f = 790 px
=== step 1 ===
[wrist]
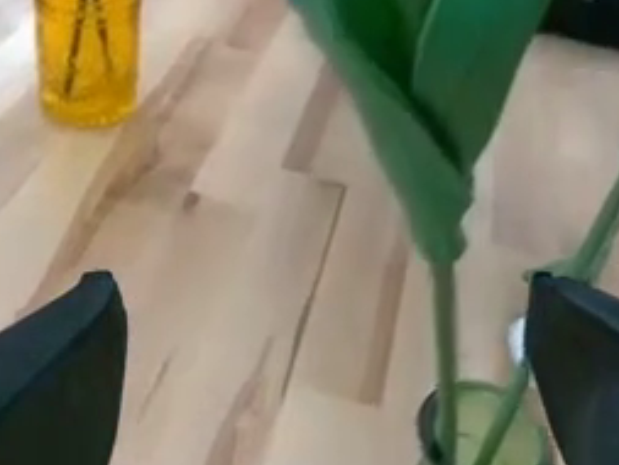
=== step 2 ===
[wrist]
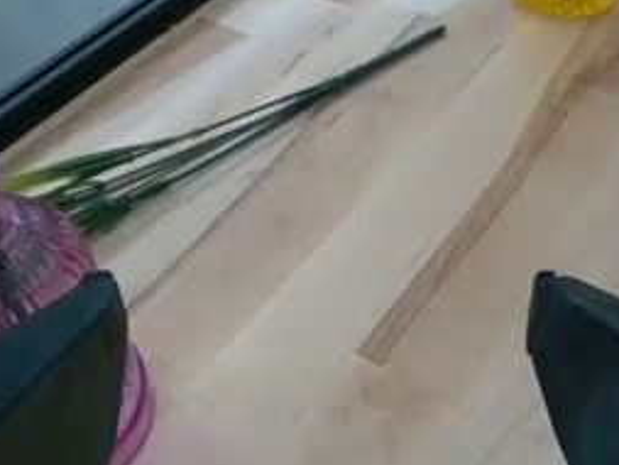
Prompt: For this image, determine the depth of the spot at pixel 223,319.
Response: 0.332 metres

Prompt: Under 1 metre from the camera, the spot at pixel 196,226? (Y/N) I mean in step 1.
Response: Y

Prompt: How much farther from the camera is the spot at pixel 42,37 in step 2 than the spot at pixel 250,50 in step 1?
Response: 1.459 metres

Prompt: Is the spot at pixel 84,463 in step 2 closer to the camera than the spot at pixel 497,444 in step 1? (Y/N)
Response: Y

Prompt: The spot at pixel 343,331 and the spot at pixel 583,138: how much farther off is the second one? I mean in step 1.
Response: 0.170 metres

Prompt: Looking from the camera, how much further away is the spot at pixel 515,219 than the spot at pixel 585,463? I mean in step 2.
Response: 0.259 metres

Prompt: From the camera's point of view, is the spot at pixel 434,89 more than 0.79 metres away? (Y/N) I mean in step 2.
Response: N

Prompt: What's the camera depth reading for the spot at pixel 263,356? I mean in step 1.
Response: 0.382 metres

